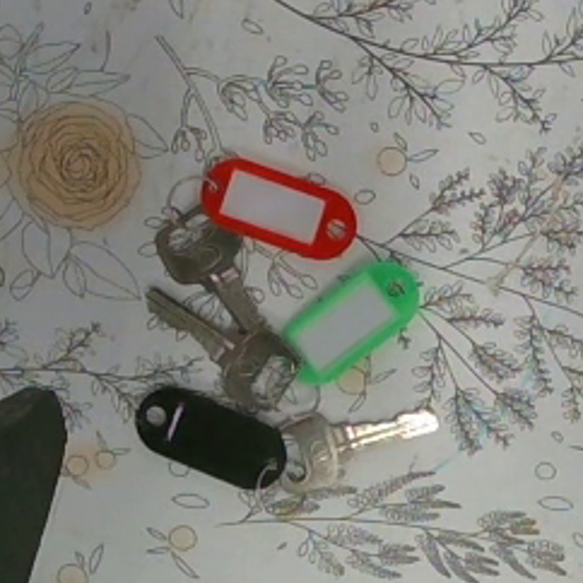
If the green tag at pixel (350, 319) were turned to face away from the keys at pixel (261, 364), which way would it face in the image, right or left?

right

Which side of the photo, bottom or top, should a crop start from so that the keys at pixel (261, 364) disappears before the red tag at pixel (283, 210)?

bottom

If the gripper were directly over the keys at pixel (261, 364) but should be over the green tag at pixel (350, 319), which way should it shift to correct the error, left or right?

right

